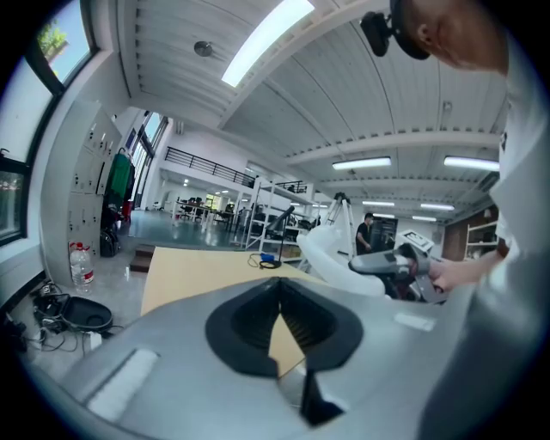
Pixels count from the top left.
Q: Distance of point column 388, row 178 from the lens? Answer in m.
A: 2.669
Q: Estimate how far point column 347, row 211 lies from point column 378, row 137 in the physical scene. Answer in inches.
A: 51.1
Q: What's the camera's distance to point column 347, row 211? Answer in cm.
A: 187.5
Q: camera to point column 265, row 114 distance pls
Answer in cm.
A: 175.4
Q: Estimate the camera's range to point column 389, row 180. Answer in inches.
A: 104.3
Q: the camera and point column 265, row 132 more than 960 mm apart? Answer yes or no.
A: yes
